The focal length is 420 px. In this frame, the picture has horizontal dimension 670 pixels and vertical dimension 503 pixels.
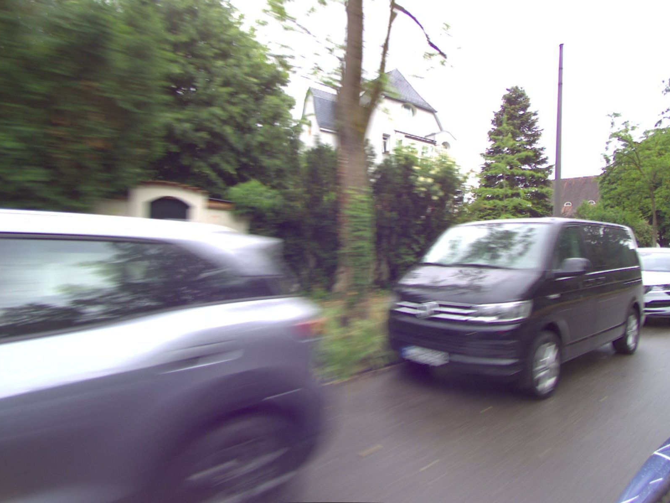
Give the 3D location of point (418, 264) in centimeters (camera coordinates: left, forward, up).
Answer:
(-115, 571, -17)

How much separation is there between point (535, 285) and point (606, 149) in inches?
769

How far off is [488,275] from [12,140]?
21.0 ft

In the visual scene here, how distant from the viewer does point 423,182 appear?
1214 centimetres

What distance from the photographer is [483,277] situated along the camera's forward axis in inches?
174

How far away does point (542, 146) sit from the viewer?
129 ft

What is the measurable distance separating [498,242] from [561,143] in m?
15.3

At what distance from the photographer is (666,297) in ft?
27.2

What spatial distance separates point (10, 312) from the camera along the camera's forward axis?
102 inches

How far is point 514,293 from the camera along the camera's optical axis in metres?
4.11

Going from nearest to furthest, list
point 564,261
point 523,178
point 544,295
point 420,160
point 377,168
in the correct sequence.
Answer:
point 544,295 < point 564,261 < point 377,168 < point 420,160 < point 523,178

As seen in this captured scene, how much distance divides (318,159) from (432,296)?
20.8ft

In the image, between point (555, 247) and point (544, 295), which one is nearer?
point (544, 295)

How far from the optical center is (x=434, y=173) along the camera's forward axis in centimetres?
1188

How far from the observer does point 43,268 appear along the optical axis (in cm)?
174

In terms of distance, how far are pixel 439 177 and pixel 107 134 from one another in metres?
9.31

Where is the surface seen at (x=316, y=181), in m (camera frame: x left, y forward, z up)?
(0.46, 10.45, 1.69)

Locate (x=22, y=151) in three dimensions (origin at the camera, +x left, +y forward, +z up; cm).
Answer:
(441, 584, 137)

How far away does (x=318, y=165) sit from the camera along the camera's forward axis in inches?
399

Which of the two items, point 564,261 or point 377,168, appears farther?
point 377,168

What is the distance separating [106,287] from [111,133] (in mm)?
5728

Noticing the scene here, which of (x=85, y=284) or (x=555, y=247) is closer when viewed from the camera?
(x=85, y=284)

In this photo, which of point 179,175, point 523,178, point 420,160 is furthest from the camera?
point 523,178
